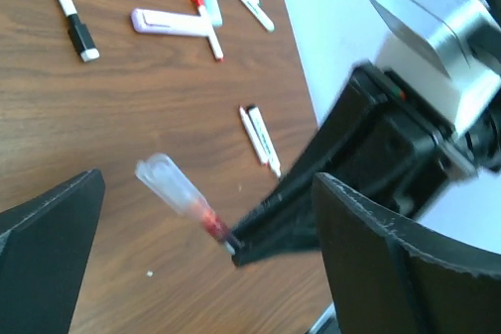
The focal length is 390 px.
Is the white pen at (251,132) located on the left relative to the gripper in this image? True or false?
False
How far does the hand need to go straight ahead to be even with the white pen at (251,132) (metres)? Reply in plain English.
Along where the gripper points, the separation between its tips and the white pen at (251,132) is 0.246 m.
